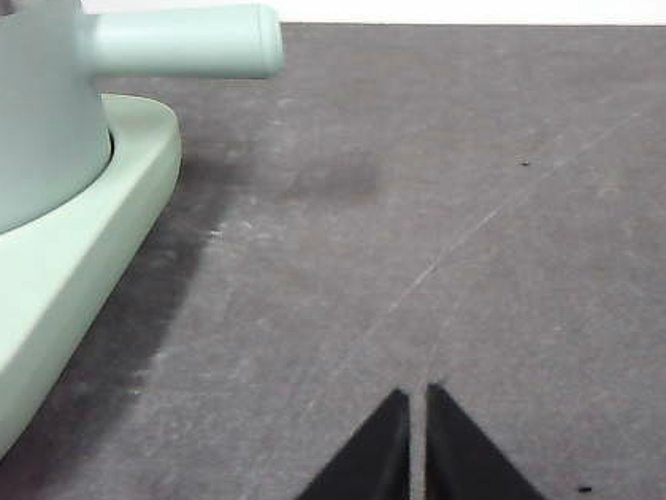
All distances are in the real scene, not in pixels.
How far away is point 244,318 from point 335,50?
0.37 m

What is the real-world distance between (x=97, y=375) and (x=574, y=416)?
194mm

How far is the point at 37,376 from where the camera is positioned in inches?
10.04

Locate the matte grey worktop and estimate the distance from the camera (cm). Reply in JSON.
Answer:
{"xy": [608, 257], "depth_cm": 35.6}

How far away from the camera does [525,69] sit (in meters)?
0.58

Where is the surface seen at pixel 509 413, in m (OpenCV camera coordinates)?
(0.069, 0.064, 0.275)

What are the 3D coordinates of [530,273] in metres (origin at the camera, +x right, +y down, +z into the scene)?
(0.098, 0.012, 0.348)

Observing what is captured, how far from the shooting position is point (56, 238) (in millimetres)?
293

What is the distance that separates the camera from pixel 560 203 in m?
0.40

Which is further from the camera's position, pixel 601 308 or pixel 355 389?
pixel 601 308

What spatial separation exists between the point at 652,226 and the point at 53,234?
296 millimetres

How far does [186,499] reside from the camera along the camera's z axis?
0.26 meters

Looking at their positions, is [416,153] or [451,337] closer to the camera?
[451,337]

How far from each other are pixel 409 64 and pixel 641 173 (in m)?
0.24

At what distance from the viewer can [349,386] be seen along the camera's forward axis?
293mm

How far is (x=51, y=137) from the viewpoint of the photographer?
0.30 m

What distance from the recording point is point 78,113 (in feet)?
1.03

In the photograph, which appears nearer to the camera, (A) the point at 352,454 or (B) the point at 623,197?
(A) the point at 352,454
